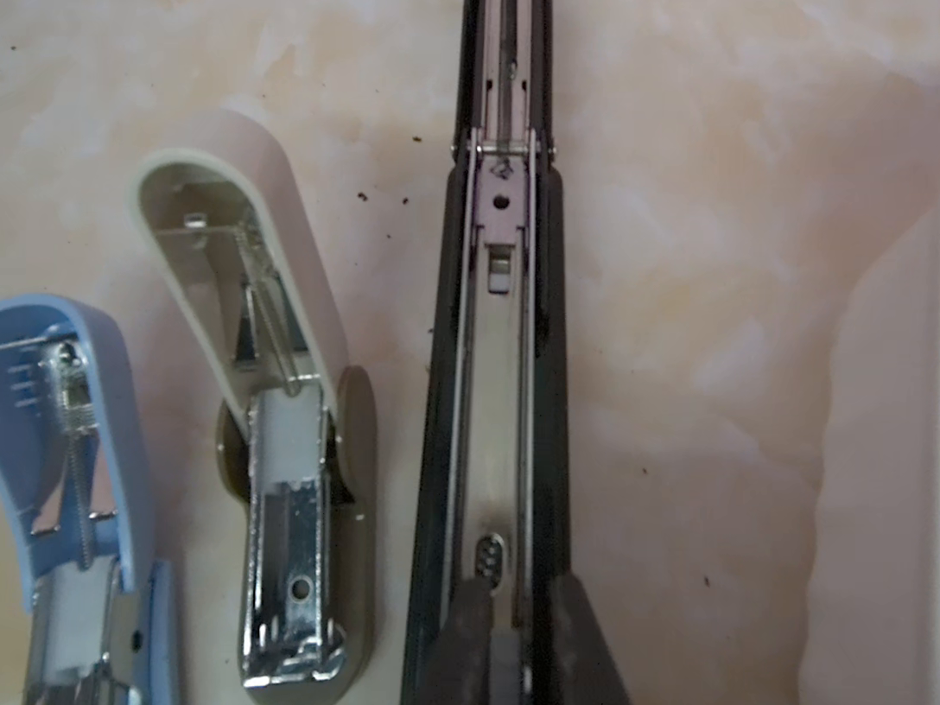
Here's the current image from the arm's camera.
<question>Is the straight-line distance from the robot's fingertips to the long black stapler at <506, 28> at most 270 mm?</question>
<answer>yes</answer>
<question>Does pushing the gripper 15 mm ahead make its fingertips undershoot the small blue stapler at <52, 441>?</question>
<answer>yes</answer>
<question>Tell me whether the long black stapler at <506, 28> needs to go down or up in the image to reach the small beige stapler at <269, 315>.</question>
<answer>down</answer>
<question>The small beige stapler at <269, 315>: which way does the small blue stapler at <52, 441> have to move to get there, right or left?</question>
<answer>right</answer>
